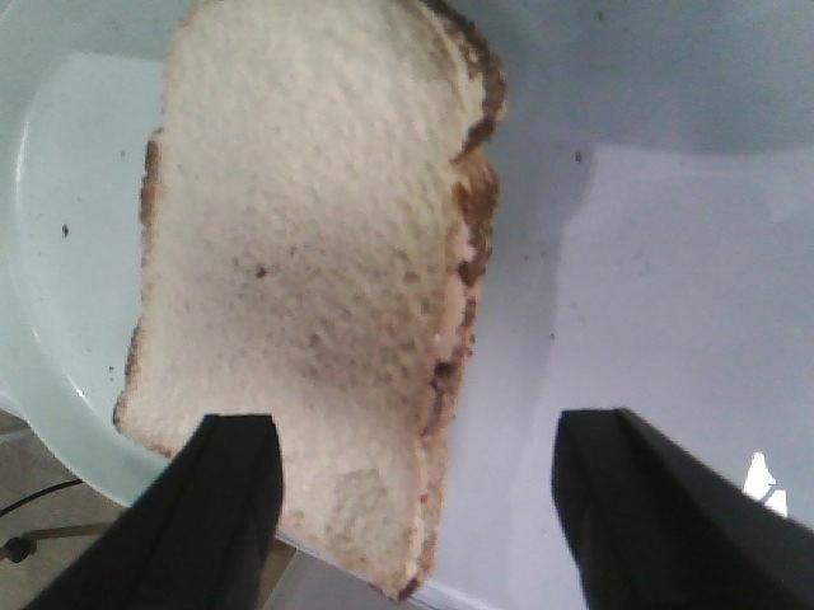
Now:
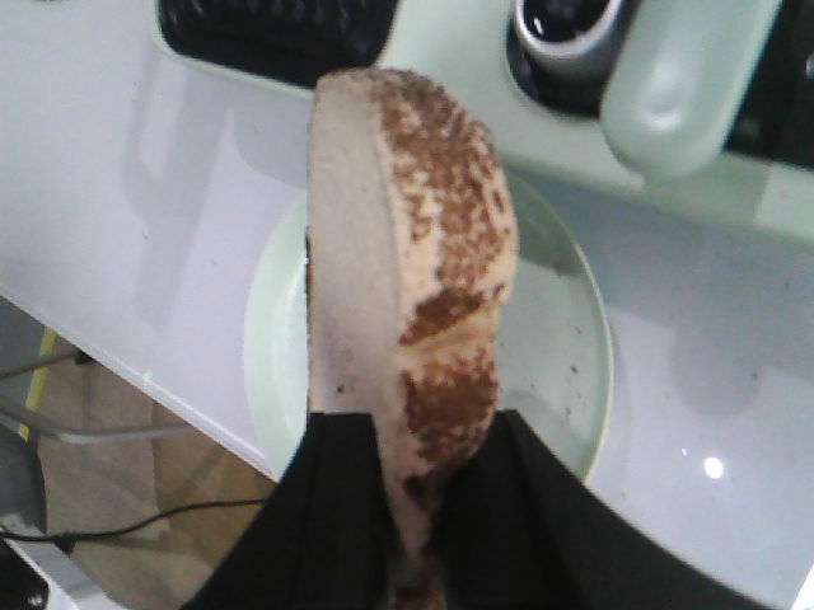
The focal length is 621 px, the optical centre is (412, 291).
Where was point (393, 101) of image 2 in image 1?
moved
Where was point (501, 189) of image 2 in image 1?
moved
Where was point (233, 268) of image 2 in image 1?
out of view
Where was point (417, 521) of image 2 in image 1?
moved
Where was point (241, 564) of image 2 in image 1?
on the gripper
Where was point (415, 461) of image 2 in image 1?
moved
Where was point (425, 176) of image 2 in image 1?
moved
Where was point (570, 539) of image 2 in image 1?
on the gripper
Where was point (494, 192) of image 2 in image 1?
moved
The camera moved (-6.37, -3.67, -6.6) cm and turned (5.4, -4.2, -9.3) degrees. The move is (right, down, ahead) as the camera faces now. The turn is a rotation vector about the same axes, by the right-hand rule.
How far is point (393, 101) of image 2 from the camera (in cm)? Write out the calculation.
Same point in image 1: it moved, so can't triangulate
Depth ≈ 9.2 cm
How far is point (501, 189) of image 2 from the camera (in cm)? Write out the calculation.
Same point in image 1: it moved, so can't triangulate
Depth ≈ 9.1 cm
